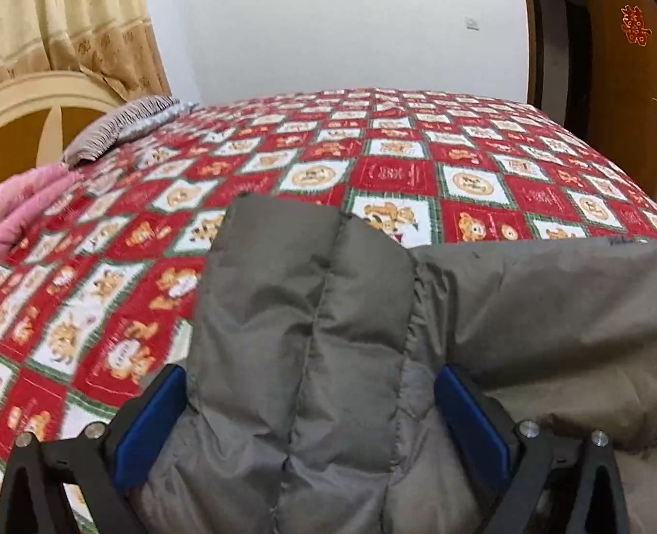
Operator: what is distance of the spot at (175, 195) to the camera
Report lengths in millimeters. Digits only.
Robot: 377
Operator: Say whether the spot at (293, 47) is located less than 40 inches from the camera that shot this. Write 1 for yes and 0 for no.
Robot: 0
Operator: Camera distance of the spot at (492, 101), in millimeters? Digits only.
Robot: 841
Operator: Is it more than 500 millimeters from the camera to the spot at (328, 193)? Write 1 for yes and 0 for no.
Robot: 0
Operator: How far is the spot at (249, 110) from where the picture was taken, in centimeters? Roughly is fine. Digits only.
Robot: 84
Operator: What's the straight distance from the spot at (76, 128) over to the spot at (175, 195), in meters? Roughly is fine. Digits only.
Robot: 1.21
